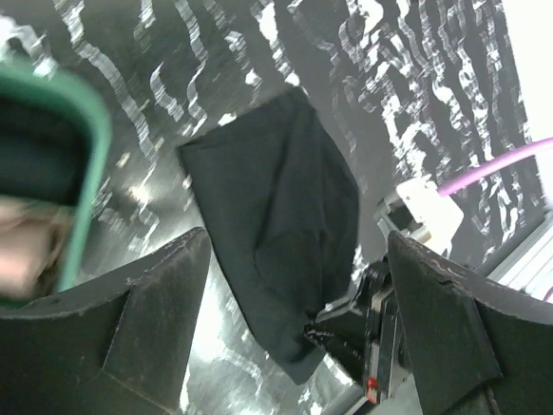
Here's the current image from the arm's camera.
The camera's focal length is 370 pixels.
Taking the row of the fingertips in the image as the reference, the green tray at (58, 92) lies above it.
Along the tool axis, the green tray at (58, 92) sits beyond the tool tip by 6 cm.
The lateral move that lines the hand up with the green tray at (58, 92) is 11 cm left.
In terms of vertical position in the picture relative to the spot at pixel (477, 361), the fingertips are further up.
